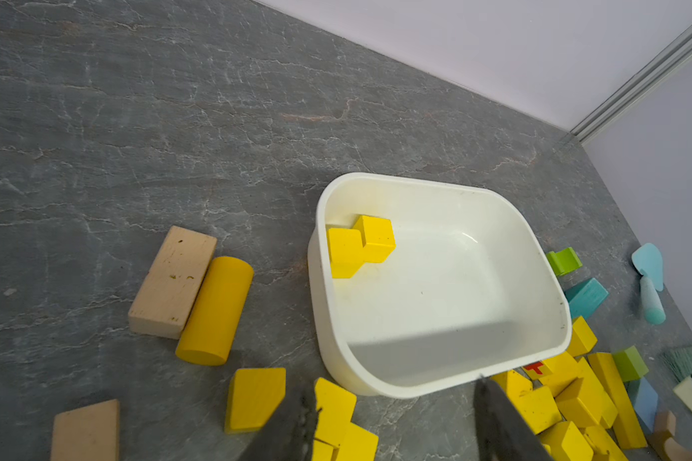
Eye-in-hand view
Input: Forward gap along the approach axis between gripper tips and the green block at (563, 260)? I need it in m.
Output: 0.32
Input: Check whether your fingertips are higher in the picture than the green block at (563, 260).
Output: No
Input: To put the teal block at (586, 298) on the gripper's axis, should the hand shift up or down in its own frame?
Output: down
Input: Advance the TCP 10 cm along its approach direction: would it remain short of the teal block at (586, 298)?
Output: Yes
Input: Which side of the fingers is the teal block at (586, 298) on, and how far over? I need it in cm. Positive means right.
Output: 25
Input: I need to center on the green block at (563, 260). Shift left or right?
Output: right
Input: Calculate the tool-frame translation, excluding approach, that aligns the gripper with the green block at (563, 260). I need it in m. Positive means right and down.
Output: (0.24, 0.18)
